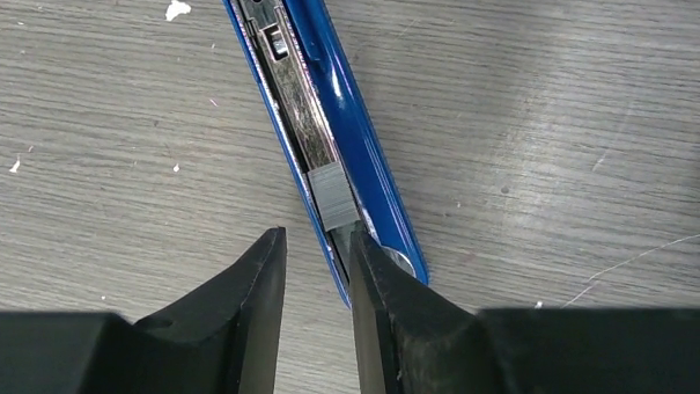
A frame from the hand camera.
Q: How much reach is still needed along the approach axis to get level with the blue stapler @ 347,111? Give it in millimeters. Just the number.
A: 45
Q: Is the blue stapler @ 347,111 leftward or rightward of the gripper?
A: right
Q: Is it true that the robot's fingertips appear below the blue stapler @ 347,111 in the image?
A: yes
